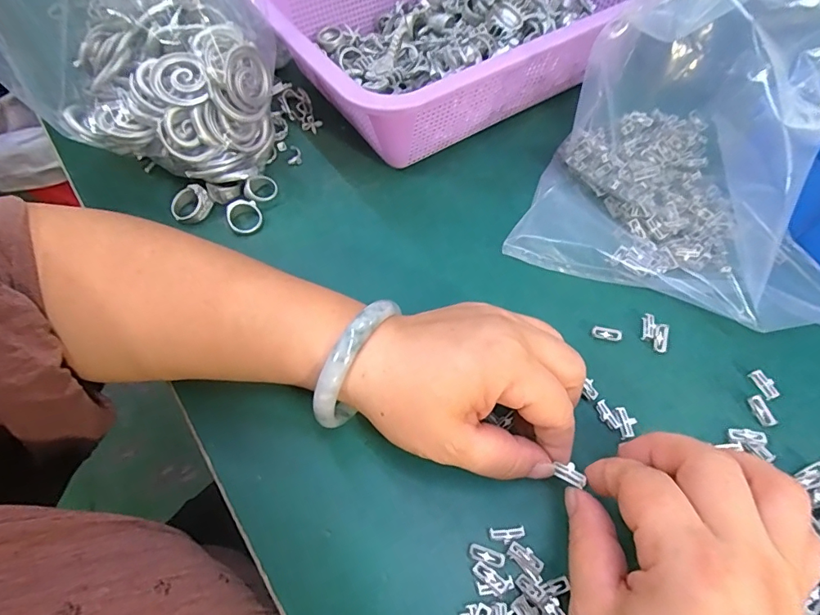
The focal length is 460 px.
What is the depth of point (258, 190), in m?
0.327
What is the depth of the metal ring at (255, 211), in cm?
32.0
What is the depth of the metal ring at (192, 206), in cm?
32.2
